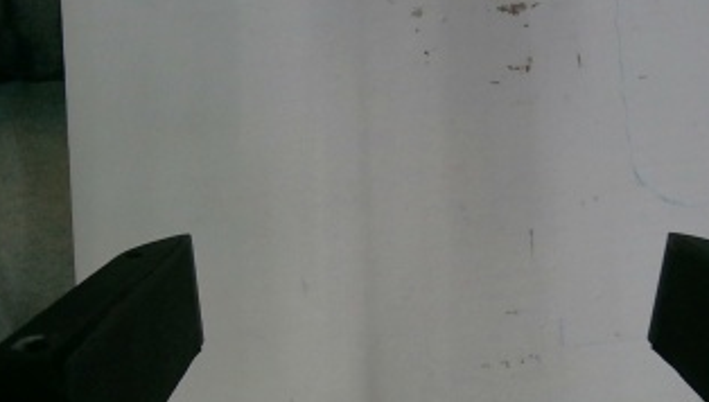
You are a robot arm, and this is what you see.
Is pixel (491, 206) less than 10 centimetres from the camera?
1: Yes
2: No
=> 2
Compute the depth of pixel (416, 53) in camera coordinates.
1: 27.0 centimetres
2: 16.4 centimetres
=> 1
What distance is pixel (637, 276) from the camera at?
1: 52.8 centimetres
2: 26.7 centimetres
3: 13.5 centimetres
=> 2
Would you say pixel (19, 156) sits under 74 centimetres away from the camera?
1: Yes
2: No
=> 1
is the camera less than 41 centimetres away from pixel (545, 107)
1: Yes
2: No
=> 1
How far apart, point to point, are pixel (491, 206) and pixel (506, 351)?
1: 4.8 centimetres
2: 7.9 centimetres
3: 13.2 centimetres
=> 2
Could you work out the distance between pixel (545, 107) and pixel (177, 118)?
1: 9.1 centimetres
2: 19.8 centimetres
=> 2
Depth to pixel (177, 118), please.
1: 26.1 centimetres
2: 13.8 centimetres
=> 1
